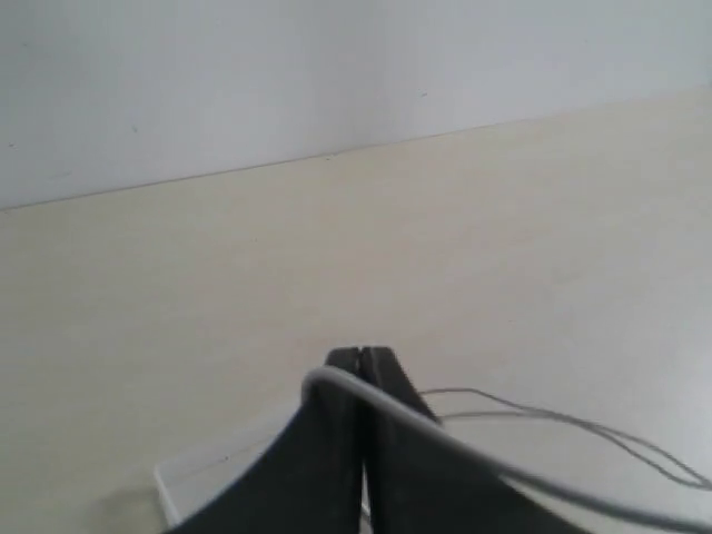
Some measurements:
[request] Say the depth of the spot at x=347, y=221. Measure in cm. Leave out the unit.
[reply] 38.4
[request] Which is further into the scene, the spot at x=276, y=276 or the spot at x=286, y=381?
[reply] spot at x=276, y=276
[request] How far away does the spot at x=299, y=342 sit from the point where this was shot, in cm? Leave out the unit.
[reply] 28.7
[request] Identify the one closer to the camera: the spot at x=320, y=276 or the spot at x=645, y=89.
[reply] spot at x=320, y=276
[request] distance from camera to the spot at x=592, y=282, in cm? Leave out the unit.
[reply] 37.0
